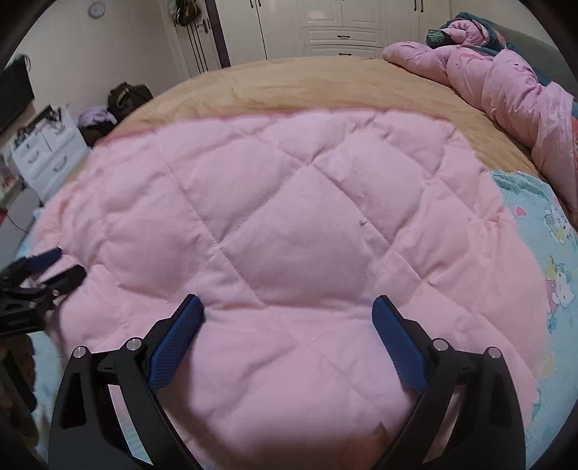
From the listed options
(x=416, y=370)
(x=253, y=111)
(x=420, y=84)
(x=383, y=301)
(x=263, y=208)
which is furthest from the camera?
(x=420, y=84)

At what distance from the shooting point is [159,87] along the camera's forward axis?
194.6 centimetres

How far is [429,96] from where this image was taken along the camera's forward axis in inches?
18.65

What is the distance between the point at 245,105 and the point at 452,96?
2.379ft

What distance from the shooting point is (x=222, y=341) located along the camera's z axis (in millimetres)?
92

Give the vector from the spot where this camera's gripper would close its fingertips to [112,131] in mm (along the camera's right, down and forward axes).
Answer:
(-751, -491, 515)

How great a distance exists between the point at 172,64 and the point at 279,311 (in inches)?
135.80

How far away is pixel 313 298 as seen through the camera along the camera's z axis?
0.108 metres

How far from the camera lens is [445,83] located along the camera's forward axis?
0.598 meters

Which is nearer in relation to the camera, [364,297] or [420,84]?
[364,297]

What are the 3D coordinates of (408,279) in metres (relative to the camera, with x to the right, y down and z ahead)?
(0.066, 0.023, 0.107)

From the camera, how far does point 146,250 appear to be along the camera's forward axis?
113 millimetres

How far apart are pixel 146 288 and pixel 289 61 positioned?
1287mm

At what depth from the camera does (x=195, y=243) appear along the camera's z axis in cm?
11.6

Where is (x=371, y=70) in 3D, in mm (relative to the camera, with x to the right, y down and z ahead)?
(365, -723, 705)

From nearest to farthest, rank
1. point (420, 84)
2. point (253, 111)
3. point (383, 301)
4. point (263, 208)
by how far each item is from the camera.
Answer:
point (383, 301)
point (263, 208)
point (253, 111)
point (420, 84)

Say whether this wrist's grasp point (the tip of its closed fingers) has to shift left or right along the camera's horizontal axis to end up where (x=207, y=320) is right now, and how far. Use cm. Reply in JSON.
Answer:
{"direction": "left", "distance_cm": 4.2}

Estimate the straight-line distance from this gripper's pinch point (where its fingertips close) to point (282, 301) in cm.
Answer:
2.1

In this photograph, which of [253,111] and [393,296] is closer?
[393,296]

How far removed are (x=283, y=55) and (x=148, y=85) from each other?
1.593 metres

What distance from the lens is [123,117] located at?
1.234 meters

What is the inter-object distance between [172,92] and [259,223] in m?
1.232

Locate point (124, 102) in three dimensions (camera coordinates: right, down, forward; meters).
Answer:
(-1.460, -1.215, 1.291)

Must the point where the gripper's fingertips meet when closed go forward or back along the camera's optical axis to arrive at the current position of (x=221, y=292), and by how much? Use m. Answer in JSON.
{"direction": "back", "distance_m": 0.020}

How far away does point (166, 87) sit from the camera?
6.760 ft

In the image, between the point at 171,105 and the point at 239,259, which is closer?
the point at 239,259

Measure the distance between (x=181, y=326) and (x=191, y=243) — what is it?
48 mm
